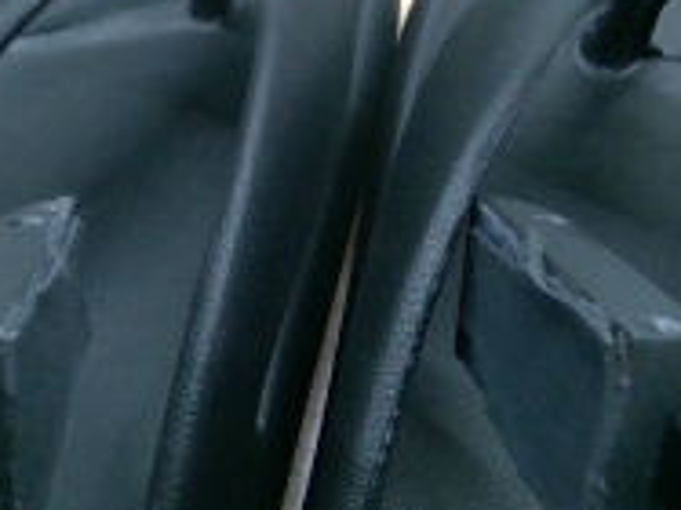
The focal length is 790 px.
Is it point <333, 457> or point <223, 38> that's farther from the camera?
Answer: point <223, 38>
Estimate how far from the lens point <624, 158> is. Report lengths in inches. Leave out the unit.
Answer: 6.7
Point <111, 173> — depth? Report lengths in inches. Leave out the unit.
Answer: 6.6
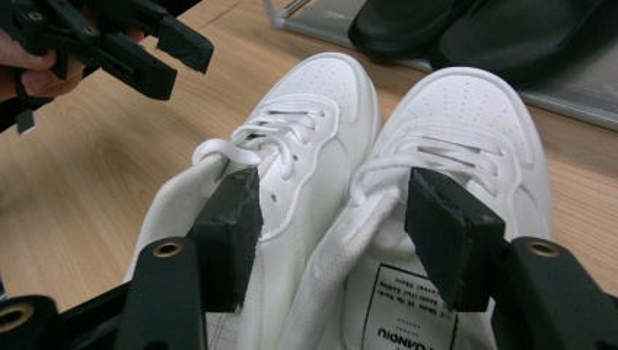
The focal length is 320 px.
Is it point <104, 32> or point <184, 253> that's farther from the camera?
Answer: point <104, 32>
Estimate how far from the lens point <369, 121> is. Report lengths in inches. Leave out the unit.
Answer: 8.4
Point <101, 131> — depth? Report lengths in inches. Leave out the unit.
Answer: 13.8
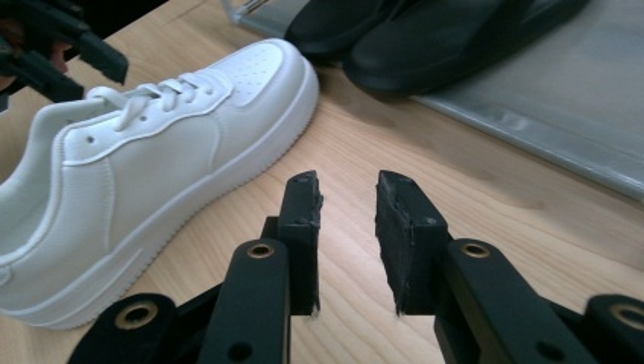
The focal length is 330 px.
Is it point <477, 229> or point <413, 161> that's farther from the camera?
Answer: point <413, 161>
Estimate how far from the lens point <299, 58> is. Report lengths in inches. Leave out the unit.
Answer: 10.5
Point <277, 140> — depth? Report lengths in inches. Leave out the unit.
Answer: 10.2
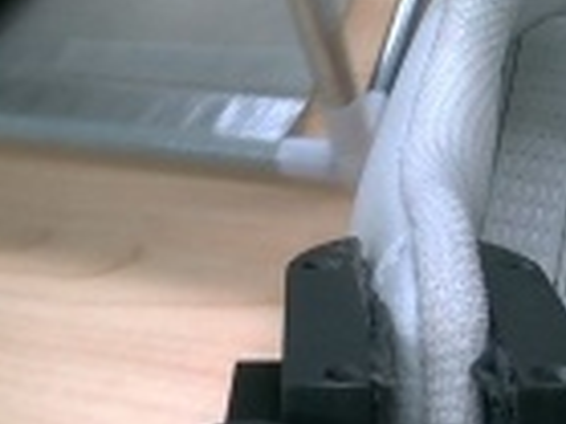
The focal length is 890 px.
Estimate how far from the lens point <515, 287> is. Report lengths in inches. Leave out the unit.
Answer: 3.7
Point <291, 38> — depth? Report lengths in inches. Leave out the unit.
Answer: 11.3
